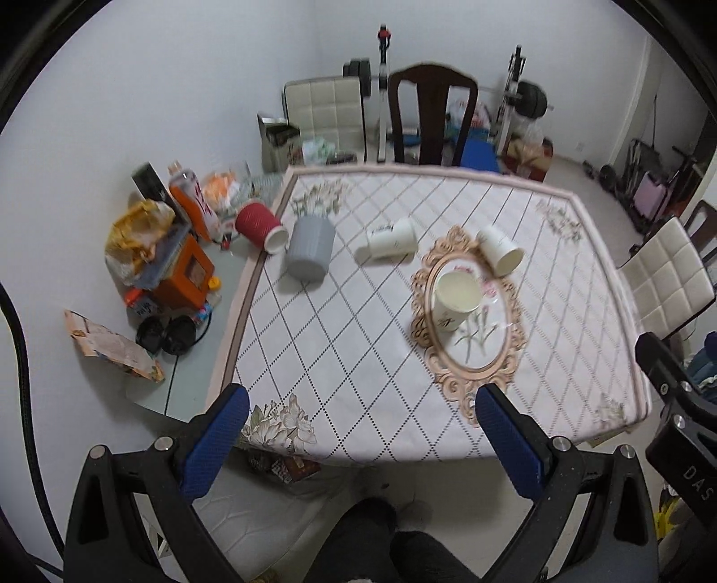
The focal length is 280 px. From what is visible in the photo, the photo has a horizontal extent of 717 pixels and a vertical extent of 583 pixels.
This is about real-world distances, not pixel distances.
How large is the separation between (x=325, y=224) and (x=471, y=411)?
16.27 inches

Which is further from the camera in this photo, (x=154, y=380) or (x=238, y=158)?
(x=238, y=158)

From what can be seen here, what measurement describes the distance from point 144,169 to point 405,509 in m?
1.323

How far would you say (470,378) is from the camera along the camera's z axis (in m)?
0.409

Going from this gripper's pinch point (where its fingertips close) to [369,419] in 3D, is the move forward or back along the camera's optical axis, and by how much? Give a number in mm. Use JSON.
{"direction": "forward", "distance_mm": 259}

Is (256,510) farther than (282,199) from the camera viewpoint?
No

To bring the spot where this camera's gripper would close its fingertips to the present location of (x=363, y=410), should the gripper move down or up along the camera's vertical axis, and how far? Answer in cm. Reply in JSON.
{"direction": "down", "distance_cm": 12.6}

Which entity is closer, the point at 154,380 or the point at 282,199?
the point at 154,380

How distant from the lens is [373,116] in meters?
2.008

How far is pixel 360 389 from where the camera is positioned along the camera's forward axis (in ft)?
1.356

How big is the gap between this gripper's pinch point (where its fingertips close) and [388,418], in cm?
29.5

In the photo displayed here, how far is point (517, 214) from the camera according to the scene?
0.593 metres

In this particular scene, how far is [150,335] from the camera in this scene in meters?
0.464

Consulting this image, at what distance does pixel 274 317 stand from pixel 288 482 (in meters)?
0.442

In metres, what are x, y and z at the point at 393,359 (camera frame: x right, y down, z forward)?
(0.053, 0.089, 0.435)

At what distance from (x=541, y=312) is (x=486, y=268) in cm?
14.5

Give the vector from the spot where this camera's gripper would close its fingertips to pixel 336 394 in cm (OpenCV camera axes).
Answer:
(-3.6, 10.6, 28.1)

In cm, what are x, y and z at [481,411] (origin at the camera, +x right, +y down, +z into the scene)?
(5.1, 4.5, 10.2)

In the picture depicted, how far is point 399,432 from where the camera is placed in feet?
1.233

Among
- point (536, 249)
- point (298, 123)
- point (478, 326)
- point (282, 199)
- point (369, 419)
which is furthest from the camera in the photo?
point (298, 123)

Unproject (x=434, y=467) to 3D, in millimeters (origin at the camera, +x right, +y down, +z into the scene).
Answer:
(293, 650, 929)

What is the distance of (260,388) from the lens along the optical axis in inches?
16.60

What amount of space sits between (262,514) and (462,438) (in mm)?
469

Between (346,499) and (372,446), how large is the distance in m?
0.733

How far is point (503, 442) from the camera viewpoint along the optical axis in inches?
3.20

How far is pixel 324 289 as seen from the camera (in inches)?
20.12

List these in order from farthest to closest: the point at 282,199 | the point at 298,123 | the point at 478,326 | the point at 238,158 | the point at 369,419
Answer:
the point at 298,123 → the point at 238,158 → the point at 282,199 → the point at 478,326 → the point at 369,419
